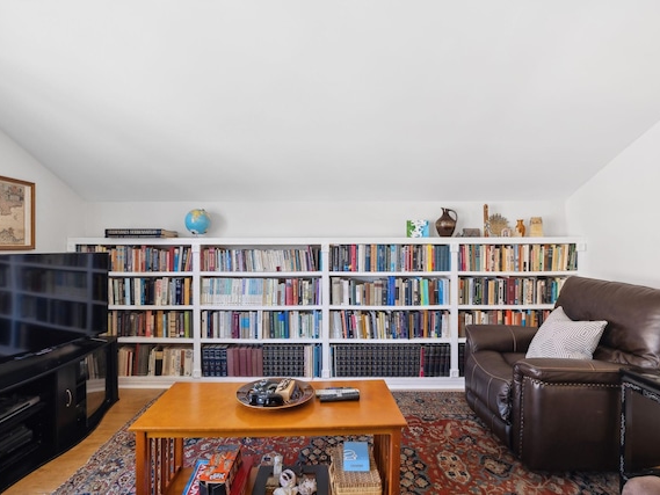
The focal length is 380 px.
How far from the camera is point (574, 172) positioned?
307cm

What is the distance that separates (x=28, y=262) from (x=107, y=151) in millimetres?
1031

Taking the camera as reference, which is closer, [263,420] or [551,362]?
[263,420]

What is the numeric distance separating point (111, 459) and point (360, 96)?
8.35 feet

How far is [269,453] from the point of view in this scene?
213 centimetres

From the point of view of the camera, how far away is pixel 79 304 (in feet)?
7.95

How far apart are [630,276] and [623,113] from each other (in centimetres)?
117

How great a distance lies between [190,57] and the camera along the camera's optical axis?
1.99 meters

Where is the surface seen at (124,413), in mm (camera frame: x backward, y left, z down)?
(-2665, 1481, 1195)

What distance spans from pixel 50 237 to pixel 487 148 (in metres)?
3.45

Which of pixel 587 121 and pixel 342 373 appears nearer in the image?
pixel 587 121

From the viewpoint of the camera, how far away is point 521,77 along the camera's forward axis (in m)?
2.15

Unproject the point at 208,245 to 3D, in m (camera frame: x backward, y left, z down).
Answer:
(-3.24, 1.06, -0.02)

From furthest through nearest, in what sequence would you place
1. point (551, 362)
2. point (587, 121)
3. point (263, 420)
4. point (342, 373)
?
point (342, 373) > point (587, 121) > point (551, 362) > point (263, 420)

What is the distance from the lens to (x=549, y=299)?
3.24m

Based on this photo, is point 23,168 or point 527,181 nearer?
point 23,168

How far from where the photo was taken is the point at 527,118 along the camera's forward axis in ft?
8.13

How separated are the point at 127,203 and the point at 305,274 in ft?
5.88

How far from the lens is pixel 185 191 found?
10.7 feet

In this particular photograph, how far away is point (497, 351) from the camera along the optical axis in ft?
8.54

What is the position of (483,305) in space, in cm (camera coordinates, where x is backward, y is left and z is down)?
(-320, -128, 49)

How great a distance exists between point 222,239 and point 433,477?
225 centimetres

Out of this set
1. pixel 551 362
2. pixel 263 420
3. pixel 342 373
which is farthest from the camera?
pixel 342 373
